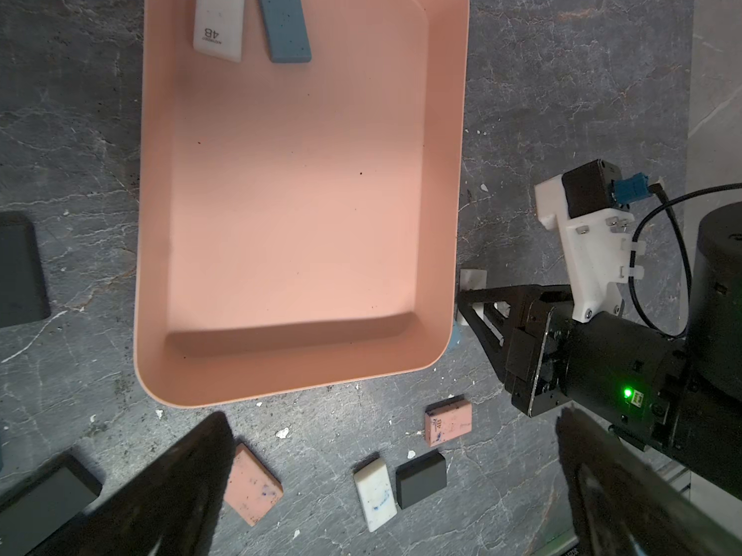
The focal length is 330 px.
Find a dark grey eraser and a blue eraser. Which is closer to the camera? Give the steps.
Dark grey eraser: pixel (419, 475), depth ≈ 27.2 cm
Blue eraser: pixel (280, 3), depth ≈ 20.3 cm
Compare the depths: 20.3 < 27.2
Answer: blue eraser
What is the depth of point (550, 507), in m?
0.367
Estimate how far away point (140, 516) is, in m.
0.064
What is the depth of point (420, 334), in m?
0.253
